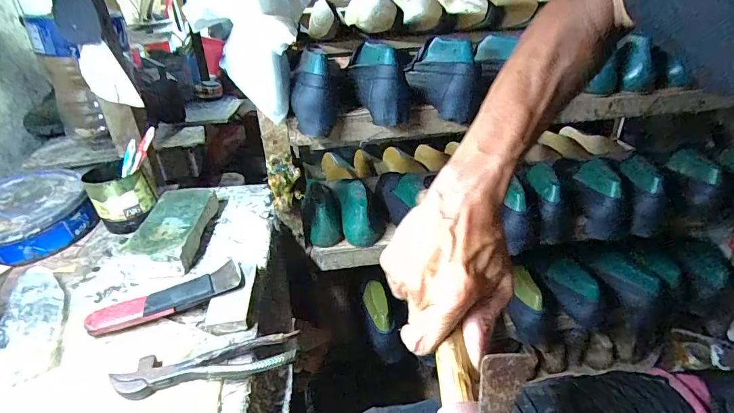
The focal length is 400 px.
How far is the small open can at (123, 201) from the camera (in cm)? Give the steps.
Endpoints: (99, 164), (133, 232)
Real size ~ 12.3 cm
Apparent size = sqrt((133 - 99)**2 + (232 - 164)**2) = 76 px
Depth = focal length * real size / apparent size = 400 * 12.3 / 76 = 64.7 cm
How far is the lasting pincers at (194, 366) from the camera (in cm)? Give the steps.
Endpoints: (111, 384), (295, 346)
Real size ~ 19.7 cm
Apparent size = sqrt((295 - 111)**2 + (384 - 346)**2) = 188 px
Depth = focal length * real size / apparent size = 400 * 19.7 / 188 = 41.9 cm
